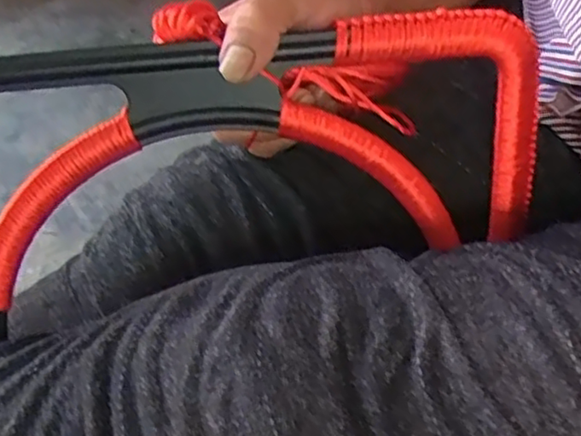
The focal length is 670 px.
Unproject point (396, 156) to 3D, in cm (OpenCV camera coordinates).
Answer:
(5.5, -3.2, 34.8)

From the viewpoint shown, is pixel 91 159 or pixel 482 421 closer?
pixel 482 421

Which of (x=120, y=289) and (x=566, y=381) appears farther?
(x=120, y=289)

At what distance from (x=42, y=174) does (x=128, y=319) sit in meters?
0.09

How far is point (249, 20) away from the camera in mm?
298

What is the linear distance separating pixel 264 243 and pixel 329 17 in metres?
0.12

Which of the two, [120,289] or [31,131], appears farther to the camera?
[31,131]

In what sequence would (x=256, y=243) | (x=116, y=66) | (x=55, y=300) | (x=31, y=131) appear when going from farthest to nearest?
(x=31, y=131) > (x=55, y=300) > (x=256, y=243) > (x=116, y=66)

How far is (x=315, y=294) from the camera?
278 millimetres

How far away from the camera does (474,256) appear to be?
310 mm

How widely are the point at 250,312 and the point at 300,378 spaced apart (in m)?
0.04

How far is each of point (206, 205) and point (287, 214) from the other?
43mm

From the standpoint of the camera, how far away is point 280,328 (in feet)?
0.85

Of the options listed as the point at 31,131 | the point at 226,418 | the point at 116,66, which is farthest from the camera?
the point at 31,131

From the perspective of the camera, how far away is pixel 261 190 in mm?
359

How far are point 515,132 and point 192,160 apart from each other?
0.17 meters

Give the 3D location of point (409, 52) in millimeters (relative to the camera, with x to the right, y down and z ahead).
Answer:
(57, -80, 321)

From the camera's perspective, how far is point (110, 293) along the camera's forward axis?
0.36m

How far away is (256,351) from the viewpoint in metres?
0.25

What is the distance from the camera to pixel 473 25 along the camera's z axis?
32.0 centimetres

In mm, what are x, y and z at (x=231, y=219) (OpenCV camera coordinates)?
(-31, 1, 352)

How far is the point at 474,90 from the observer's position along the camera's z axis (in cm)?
36.3

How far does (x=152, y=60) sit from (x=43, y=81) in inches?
2.02
